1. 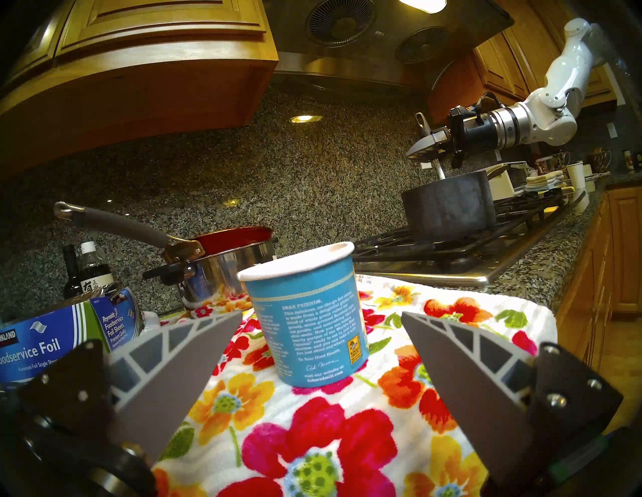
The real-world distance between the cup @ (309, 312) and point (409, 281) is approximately 0.221m.
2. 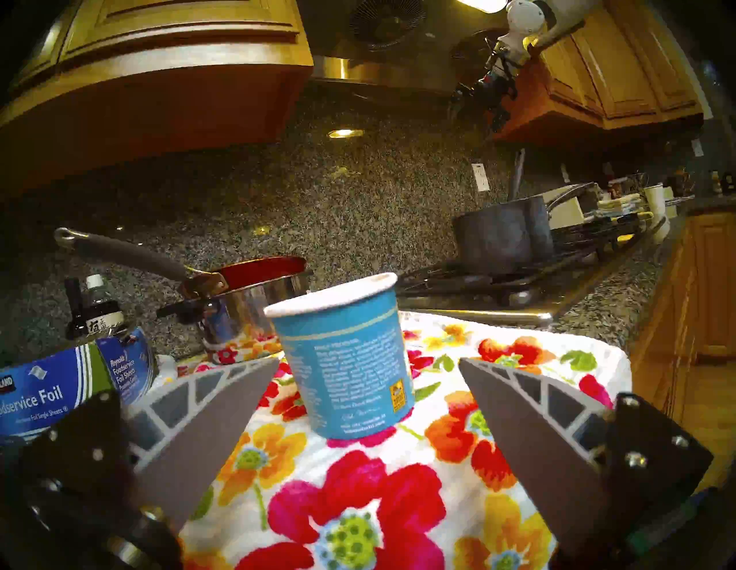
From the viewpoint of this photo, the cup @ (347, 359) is 0.145m away.
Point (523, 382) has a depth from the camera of 0.083m.
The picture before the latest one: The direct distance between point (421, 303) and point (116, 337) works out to 0.354m.
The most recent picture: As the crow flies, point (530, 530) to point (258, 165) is 0.776m.
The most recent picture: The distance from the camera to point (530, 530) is 0.078m.
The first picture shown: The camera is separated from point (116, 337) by 0.258m.
